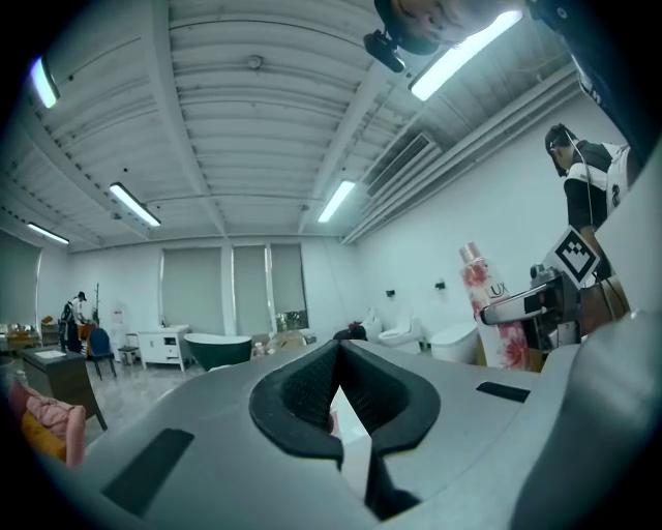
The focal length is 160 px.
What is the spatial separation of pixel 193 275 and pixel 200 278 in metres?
0.171

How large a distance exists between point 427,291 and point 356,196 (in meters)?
2.130

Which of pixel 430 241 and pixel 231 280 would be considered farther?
pixel 231 280

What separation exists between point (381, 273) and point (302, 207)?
2.236m

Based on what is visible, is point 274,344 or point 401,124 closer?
point 401,124

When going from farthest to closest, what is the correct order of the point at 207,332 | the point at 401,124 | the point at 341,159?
the point at 207,332 → the point at 341,159 → the point at 401,124

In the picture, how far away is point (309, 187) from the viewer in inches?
94.65

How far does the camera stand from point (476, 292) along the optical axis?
18.5cm

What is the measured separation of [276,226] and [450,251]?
3454 millimetres

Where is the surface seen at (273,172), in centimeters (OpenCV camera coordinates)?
(-83.9, -127.1, 191.3)

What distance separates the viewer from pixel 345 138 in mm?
1363

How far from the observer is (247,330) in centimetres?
302.6

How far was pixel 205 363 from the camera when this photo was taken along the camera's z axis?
197.8cm

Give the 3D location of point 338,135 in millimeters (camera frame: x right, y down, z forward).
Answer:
(50, -1388, 1405)

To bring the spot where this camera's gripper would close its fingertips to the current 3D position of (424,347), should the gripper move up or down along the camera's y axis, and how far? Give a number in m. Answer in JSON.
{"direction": "down", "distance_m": 1.402}

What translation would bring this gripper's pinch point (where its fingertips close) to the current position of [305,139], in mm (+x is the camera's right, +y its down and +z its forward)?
(-333, -1480, 1388)

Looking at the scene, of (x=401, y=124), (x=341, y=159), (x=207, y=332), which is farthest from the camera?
(x=207, y=332)

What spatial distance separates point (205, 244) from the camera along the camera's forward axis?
2997mm

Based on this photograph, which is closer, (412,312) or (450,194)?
(450,194)

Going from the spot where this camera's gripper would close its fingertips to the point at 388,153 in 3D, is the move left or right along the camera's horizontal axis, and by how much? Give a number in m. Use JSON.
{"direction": "right", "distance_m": 0.738}

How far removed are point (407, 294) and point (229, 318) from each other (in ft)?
12.106

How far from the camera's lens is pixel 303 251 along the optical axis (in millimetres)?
3860

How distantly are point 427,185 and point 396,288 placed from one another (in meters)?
1.992

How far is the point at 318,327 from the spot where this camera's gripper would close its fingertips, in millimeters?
3758

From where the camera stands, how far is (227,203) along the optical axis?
7.590 feet

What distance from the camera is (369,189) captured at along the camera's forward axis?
7.645ft

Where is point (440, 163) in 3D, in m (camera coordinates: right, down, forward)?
(1.321, -1.258, 1.530)
